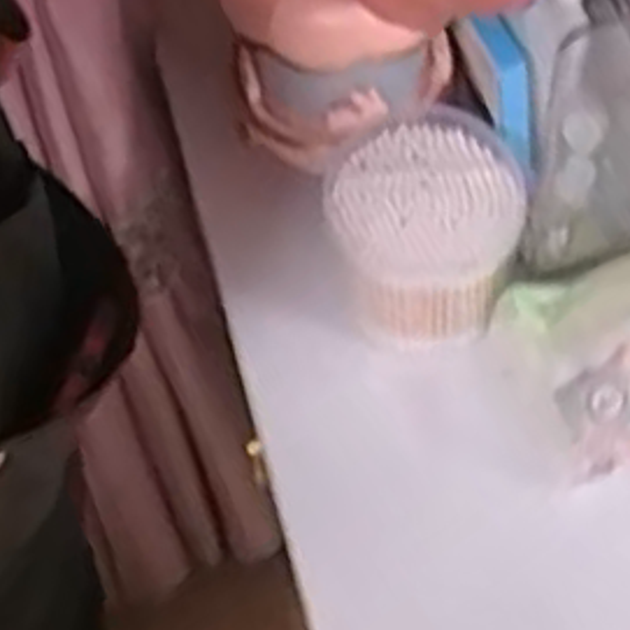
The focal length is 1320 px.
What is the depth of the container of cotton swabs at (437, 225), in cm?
63.0
